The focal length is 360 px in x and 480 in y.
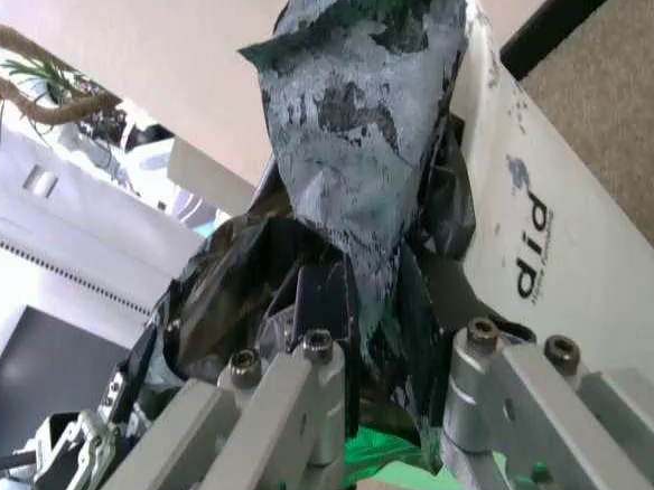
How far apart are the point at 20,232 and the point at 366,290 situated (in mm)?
1463

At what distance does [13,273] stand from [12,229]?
0.148 m

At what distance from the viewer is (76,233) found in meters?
1.257

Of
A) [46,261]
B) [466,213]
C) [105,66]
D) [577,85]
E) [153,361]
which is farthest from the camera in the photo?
[46,261]

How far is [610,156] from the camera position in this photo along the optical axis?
38.8cm

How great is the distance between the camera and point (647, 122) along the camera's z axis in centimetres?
36.4

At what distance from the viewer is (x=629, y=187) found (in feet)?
1.178

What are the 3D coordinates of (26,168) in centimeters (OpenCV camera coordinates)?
(-102.0, -19.5, 122.5)

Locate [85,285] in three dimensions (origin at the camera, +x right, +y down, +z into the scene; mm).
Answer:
(-813, 103, 1216)

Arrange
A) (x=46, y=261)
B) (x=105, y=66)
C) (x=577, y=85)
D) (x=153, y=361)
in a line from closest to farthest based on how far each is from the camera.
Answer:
(x=153, y=361) < (x=577, y=85) < (x=105, y=66) < (x=46, y=261)

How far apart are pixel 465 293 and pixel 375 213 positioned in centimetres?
3.1

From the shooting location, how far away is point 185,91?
723 millimetres

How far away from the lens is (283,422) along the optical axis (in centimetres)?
6.7

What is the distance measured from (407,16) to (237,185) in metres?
1.148

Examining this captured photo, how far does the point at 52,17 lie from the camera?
662mm

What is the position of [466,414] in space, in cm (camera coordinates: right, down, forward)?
(3.4, 3.1, 8.6)

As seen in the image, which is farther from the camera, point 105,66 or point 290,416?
point 105,66

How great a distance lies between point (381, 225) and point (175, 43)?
666 millimetres

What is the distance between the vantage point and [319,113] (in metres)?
0.108

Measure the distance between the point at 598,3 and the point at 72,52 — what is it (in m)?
0.883

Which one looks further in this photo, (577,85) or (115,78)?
(115,78)

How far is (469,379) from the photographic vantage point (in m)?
0.083

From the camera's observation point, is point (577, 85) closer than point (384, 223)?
No
